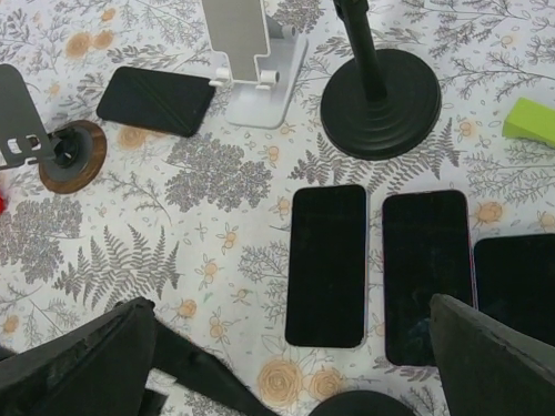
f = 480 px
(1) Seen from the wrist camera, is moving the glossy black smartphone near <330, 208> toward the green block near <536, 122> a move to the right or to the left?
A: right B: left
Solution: A
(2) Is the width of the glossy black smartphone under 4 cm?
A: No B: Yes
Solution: A
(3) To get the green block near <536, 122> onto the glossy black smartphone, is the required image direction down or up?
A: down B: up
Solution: A
